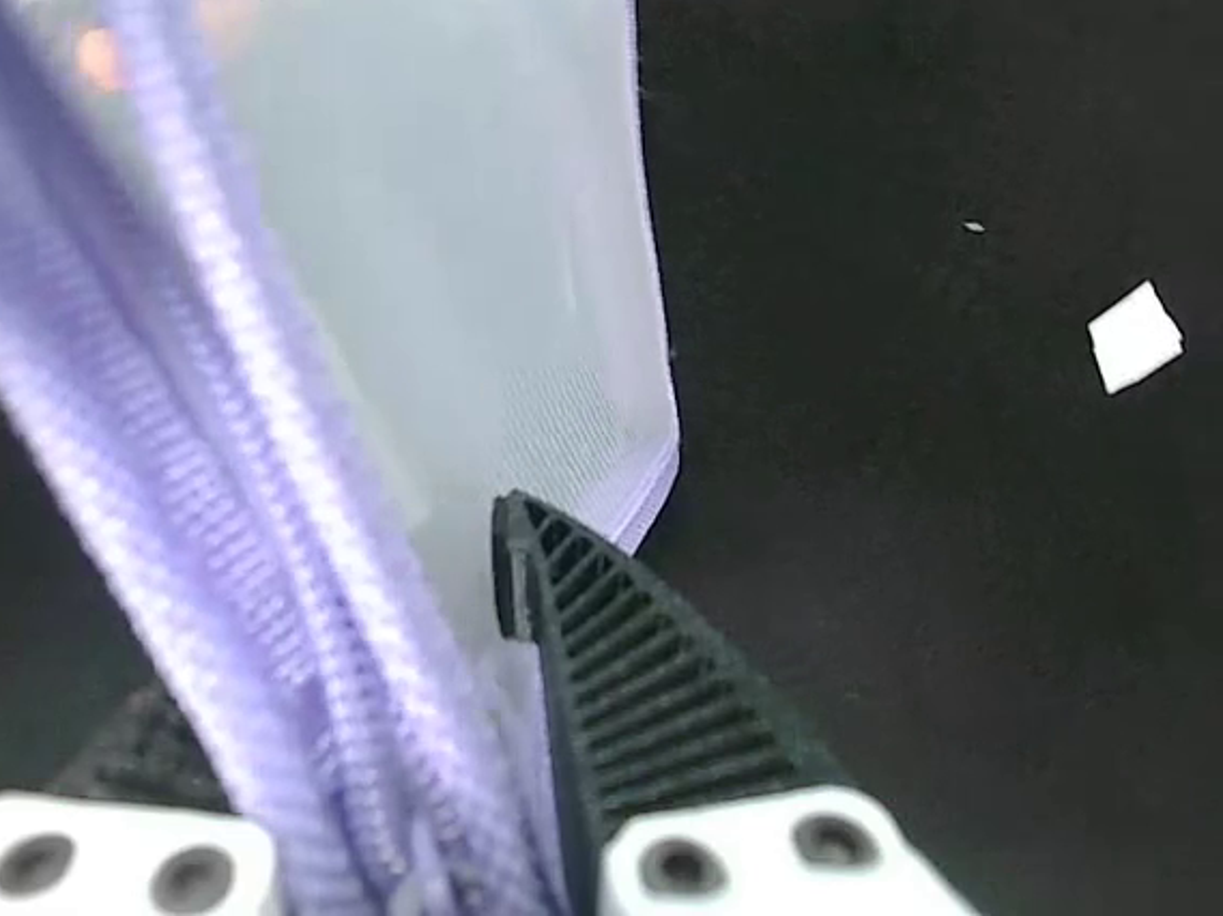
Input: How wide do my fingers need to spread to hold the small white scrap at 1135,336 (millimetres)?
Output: roughly 24 mm
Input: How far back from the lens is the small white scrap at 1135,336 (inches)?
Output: roughly 10.5 in
